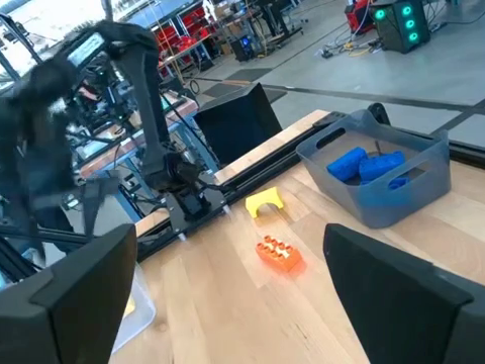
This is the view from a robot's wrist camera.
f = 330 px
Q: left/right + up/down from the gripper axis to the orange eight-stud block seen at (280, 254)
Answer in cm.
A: 9 cm to the right, then 20 cm down.
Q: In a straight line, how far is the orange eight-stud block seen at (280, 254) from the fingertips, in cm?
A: Around 37 cm.
